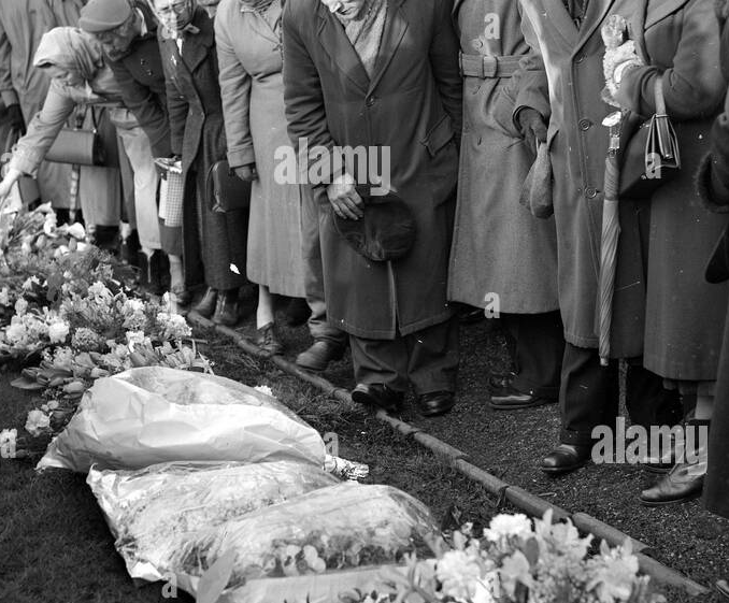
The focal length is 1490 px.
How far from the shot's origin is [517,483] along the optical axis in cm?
567

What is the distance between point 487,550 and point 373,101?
106 inches

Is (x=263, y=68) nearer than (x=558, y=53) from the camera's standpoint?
No

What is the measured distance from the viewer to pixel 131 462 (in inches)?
212

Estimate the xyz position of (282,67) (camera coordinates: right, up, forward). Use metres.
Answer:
(-0.39, 1.12, 7.10)

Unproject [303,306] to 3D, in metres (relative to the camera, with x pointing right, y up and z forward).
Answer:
(-0.33, -0.03, 8.17)

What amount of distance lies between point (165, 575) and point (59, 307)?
10.5 ft

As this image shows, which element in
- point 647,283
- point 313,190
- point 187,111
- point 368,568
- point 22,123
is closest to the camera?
point 368,568

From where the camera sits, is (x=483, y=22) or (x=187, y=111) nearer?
(x=483, y=22)

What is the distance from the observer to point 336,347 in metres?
7.38

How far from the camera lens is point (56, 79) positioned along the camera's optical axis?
8.49 m

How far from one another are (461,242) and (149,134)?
2.72 m

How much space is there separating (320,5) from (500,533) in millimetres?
3057

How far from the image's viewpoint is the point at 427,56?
631 centimetres

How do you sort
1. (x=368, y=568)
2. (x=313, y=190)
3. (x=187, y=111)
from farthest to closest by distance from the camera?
(x=187, y=111), (x=313, y=190), (x=368, y=568)

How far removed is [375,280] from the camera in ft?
21.3

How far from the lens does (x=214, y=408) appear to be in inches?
215

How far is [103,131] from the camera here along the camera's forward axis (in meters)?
9.30

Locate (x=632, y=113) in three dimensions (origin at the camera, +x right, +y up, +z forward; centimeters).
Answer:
(90, 63, 500)

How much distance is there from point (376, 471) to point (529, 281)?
1039mm

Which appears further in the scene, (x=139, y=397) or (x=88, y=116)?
(x=88, y=116)

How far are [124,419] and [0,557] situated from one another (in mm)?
675

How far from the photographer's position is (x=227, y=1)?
7421 millimetres
